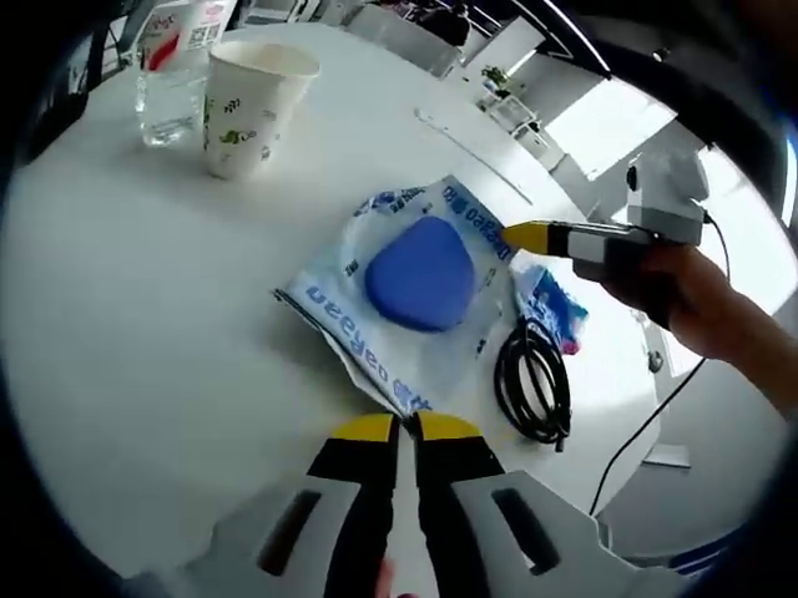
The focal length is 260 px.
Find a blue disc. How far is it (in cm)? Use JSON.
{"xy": [419, 279], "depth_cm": 16.5}
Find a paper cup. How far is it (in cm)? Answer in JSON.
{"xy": [258, 117], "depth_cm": 9.6}
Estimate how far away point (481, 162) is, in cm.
39.7
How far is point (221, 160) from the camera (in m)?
0.11
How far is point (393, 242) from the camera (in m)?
0.17
